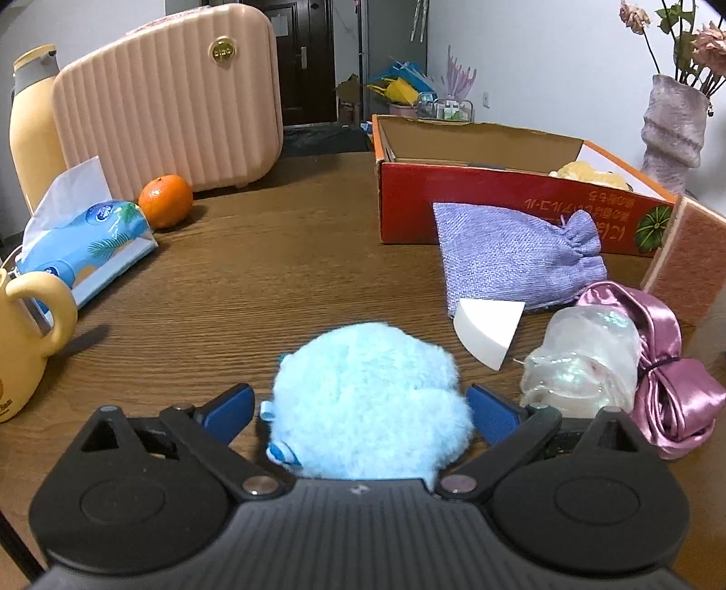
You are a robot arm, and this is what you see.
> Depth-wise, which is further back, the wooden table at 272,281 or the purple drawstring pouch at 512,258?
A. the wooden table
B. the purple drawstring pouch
A.
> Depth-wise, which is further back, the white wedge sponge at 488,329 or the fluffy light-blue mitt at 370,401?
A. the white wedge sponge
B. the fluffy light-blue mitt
A.
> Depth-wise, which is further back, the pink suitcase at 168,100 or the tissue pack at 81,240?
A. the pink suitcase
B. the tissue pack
A.
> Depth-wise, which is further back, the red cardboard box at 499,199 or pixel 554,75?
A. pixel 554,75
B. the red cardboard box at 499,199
A.
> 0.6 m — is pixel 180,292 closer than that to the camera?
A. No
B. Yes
B.
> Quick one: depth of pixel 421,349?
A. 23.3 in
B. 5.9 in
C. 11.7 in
B.
